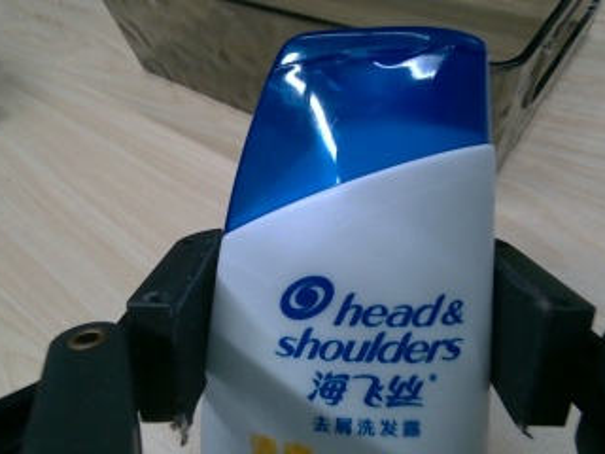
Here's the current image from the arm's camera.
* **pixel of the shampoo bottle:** [362, 284]
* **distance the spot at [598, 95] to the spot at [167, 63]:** 251 mm
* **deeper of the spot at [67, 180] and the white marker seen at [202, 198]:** not found
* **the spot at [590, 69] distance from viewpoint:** 223 mm
